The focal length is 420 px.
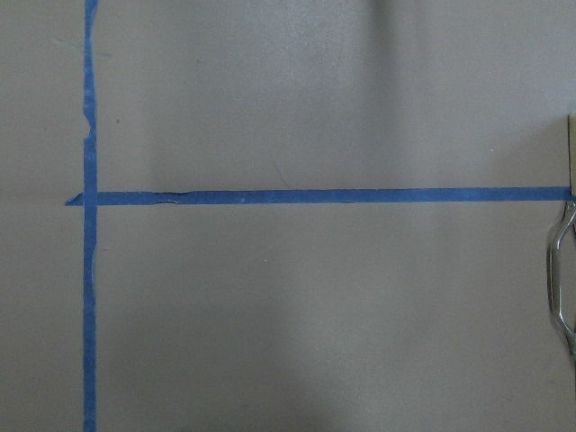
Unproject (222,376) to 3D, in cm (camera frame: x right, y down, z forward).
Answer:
(-4.9, 12.0, 30.8)

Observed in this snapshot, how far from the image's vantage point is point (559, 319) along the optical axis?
11.98 inches

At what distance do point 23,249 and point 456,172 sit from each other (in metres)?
0.327

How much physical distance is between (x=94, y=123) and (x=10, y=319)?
160 millimetres

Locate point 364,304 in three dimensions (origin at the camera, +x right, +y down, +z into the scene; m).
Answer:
(0.056, 0.067, 0.307)

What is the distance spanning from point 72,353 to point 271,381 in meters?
0.150

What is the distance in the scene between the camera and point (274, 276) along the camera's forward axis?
30.8 centimetres

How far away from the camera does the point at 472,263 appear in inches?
12.07

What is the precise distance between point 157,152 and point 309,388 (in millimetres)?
208

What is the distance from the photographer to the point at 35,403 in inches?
12.19

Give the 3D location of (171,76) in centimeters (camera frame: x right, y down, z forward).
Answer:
(-8.8, -10.3, 31.0)

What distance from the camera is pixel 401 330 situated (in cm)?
30.7

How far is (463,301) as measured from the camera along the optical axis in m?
0.307

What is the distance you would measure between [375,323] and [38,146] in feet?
0.932

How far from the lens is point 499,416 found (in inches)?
12.03

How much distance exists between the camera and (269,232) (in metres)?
0.309

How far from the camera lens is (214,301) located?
0.309 m

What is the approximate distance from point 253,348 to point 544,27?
1.055 ft
